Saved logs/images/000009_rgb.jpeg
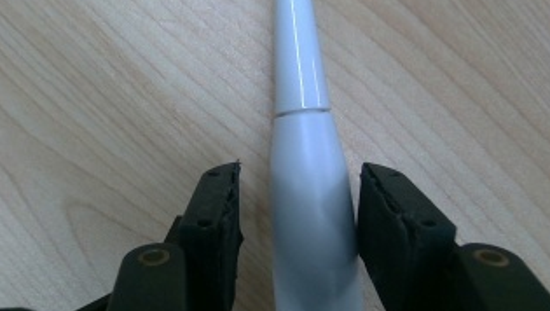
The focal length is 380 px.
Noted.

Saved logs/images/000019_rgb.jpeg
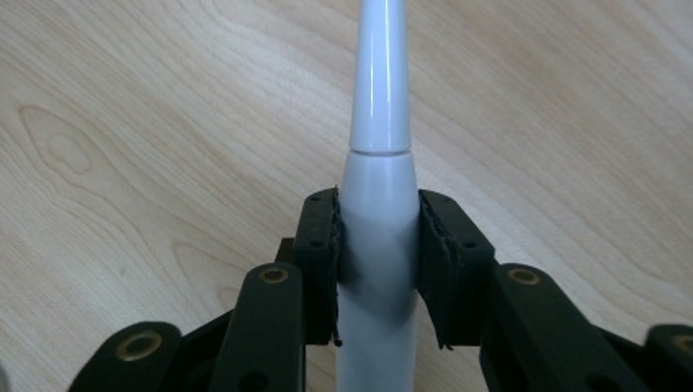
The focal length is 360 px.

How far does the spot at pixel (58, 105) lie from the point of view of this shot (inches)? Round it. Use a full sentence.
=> The scene depth at the spot at pixel (58, 105) is 6 in.
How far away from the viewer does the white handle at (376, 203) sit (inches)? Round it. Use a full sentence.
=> In camera coordinates, the white handle at (376, 203) has a depth of 3 in.
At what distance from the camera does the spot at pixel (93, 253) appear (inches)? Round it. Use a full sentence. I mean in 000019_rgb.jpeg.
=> Seen from the camera, the spot at pixel (93, 253) lies at a depth of 6 in.
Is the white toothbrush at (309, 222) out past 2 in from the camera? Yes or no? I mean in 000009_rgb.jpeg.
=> yes
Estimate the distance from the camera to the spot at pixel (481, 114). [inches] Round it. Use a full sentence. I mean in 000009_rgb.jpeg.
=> The scene depth at the spot at pixel (481, 114) is 5 in.
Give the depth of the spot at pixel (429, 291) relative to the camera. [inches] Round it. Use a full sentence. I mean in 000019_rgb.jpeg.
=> The spot at pixel (429, 291) is at a depth of 3 in.
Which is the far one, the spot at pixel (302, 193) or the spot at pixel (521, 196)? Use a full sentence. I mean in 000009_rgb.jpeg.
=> Between the spot at pixel (302, 193) and the spot at pixel (521, 196), the more distant from the lens is the spot at pixel (521, 196).
